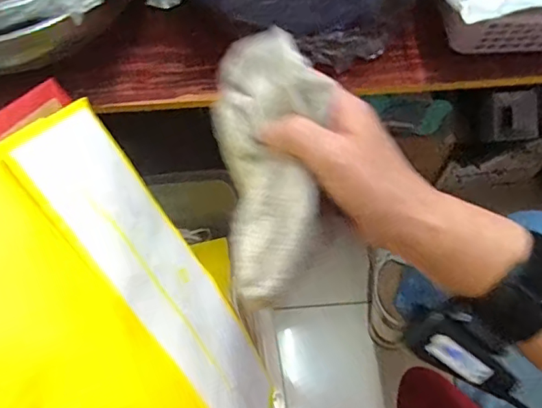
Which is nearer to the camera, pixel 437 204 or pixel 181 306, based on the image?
pixel 437 204

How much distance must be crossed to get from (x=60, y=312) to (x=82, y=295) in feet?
0.06

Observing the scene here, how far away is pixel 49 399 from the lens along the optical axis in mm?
286

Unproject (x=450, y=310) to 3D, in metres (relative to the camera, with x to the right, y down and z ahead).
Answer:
(0.107, 0.063, 0.310)

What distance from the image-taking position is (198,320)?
16.34 inches

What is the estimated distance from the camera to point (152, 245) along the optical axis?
404mm

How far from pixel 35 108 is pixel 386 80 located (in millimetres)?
327

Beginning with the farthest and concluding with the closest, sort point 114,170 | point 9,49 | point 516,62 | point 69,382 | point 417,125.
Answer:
point 417,125 → point 516,62 → point 9,49 → point 114,170 → point 69,382

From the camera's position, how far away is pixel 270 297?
30.2 centimetres

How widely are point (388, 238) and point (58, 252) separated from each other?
20.0 cm

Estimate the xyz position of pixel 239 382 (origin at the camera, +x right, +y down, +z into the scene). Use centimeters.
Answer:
(-2.7, 15.2, 44.2)

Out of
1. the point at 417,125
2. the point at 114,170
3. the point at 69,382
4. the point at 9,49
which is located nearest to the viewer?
the point at 69,382

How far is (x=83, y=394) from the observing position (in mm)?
301

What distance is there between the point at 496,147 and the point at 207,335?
26.31 inches

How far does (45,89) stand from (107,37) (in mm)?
173

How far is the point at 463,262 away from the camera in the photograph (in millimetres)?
300

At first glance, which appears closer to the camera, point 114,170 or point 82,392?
point 82,392

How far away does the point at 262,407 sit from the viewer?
45.7 cm

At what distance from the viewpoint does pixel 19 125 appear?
33.7cm

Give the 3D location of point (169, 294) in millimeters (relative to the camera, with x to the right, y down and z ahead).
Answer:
(-78, 69, 398)

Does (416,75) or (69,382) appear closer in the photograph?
(69,382)

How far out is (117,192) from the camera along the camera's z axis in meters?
0.39

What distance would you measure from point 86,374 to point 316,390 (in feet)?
1.97
